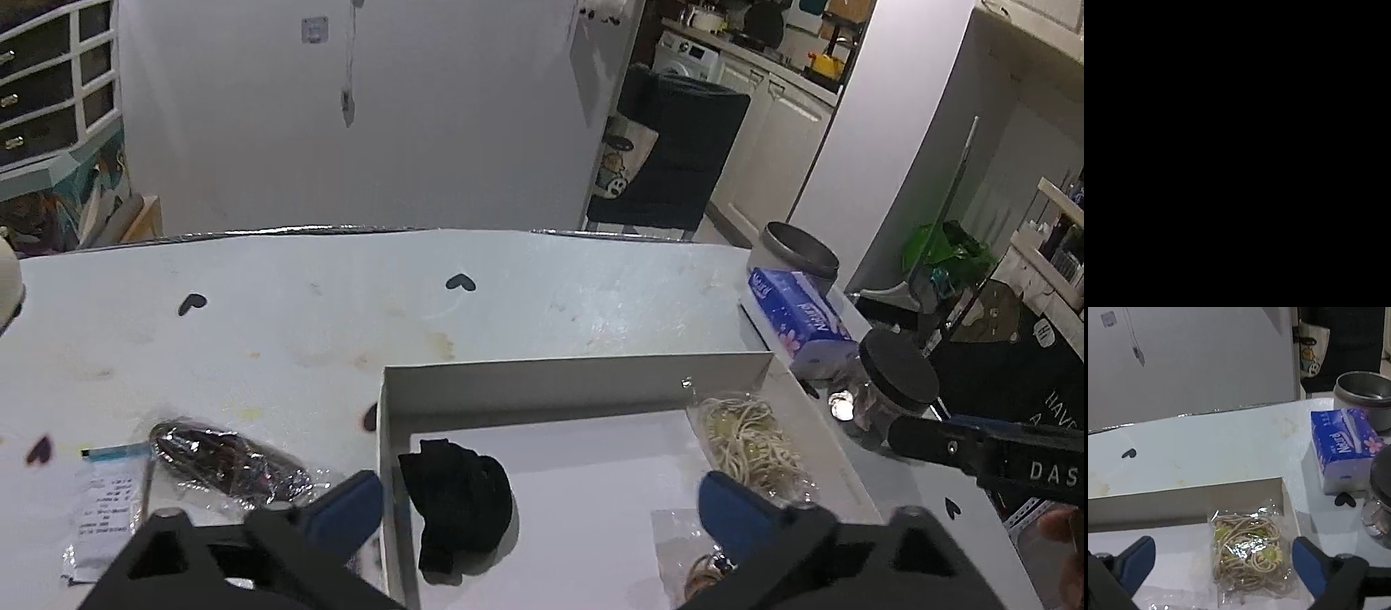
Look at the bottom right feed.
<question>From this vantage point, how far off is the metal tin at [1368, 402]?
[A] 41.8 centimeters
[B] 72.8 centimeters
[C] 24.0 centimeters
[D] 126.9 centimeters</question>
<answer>[A]</answer>
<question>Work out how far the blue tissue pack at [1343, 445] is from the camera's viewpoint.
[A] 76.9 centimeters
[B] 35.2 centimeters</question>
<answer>[B]</answer>
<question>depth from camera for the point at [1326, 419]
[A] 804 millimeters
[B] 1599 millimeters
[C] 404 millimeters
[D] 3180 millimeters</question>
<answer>[C]</answer>
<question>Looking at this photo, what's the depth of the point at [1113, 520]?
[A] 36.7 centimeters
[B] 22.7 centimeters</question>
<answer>[A]</answer>
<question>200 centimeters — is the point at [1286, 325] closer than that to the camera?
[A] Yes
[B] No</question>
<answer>[A]</answer>
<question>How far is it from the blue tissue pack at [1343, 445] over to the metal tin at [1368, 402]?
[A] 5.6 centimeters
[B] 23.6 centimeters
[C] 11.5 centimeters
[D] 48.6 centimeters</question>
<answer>[C]</answer>
